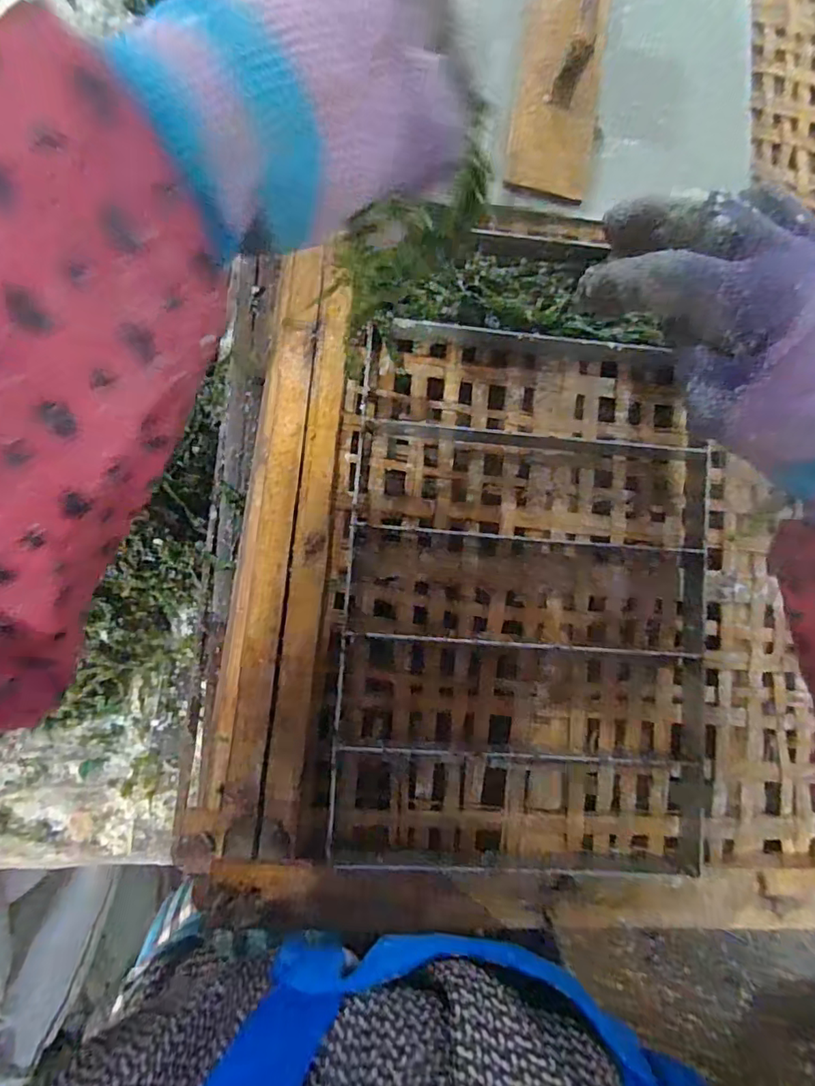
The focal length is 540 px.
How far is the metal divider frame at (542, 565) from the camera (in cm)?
30.9
